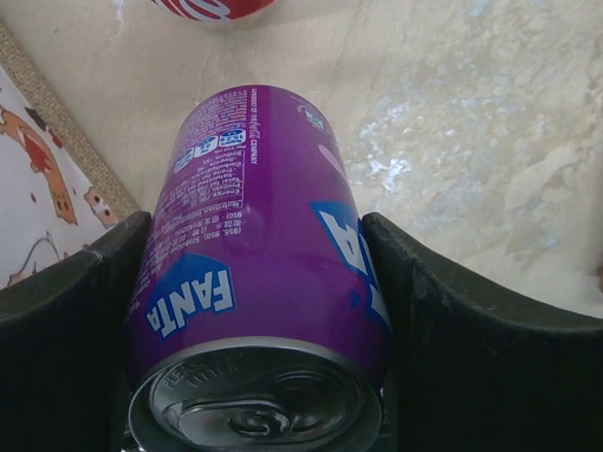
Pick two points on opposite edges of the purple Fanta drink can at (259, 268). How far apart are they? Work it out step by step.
True span ~ 5.3 cm
Opposite edges: (142, 268), (371, 268)
Span in pixels = 371 - 142 = 229 px
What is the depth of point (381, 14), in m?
0.244
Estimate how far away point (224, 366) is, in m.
0.085
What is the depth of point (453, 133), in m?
0.262
